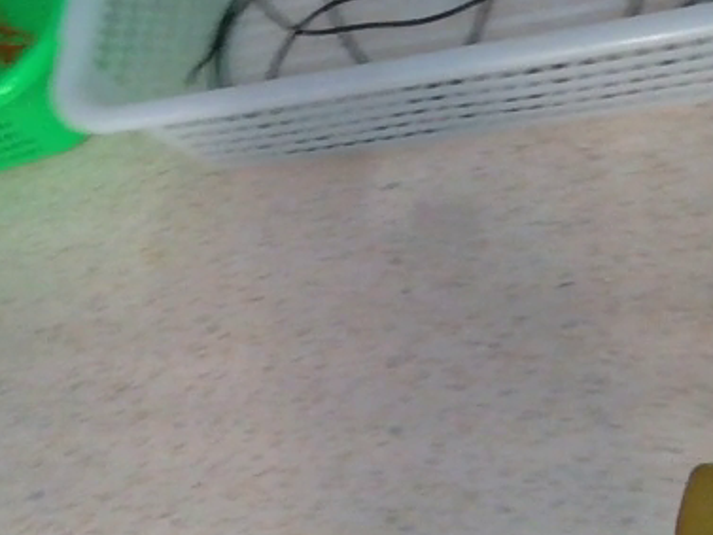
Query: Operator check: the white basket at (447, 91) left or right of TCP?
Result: right
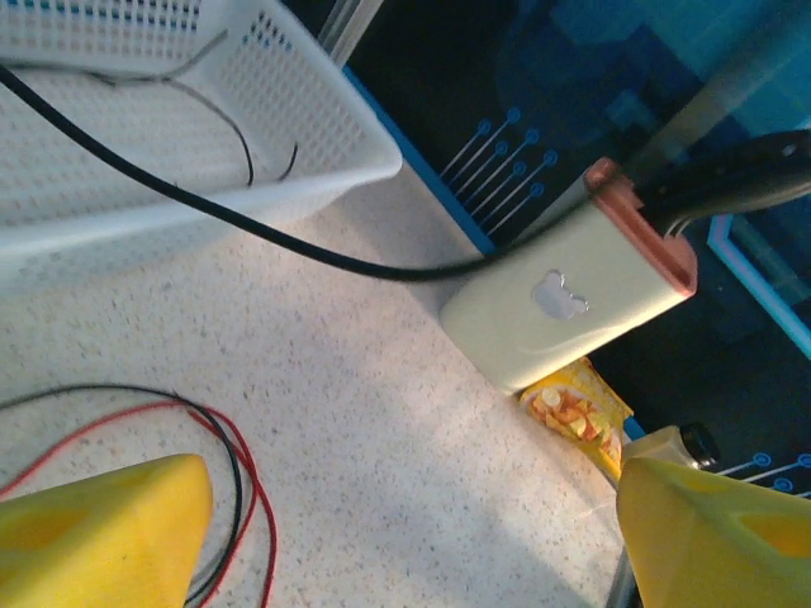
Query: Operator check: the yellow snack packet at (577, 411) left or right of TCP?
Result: right
